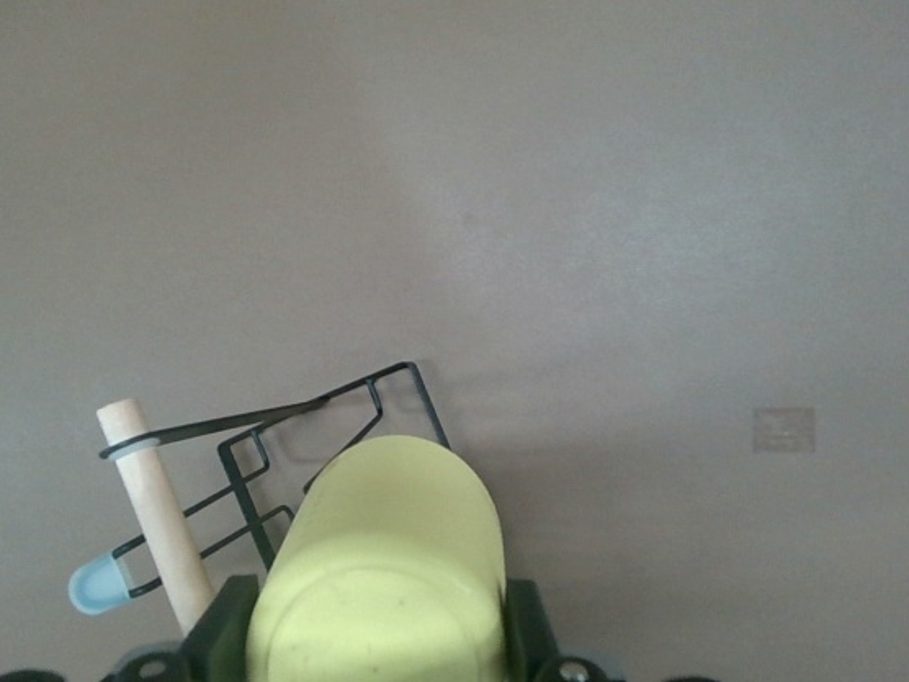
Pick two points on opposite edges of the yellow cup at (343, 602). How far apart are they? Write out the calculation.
Actual span ≈ 5.2 cm
Endpoints: (259, 602), (501, 602)
Span in pixels = 501 − 259 = 242 px
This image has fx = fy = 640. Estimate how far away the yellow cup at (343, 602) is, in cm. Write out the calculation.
Distance = focal length × actual span / span in pixels = 640 × 5.2 / 242 = 13.8 cm
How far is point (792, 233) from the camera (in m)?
0.32
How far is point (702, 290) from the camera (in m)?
0.33
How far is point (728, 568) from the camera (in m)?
0.33
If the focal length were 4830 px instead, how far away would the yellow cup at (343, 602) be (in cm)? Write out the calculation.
Distance = focal length × actual span / span in pixels = 4830 × 5.2 / 242 = 103.8 cm
